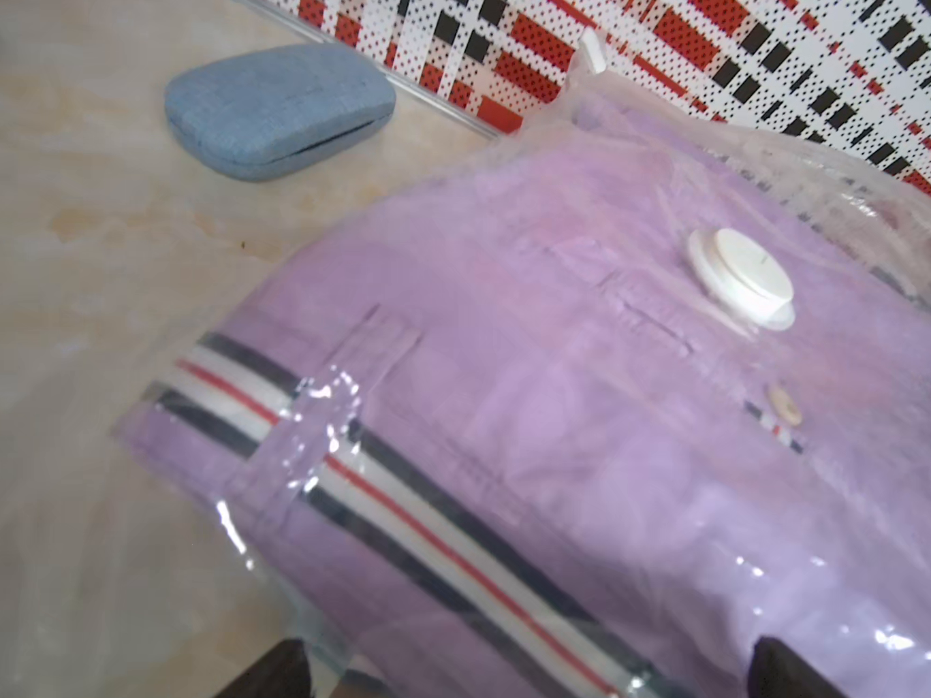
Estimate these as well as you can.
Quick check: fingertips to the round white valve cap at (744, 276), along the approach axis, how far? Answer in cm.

Roughly 10 cm ahead of the tips.

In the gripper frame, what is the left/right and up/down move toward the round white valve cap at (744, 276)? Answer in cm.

The sideways and vertical offset from the gripper's axis to the round white valve cap at (744, 276) is 8 cm right and 5 cm up.

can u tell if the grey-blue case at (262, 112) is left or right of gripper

That's left.

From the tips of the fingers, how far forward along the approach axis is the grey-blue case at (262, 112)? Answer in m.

0.25 m or so.

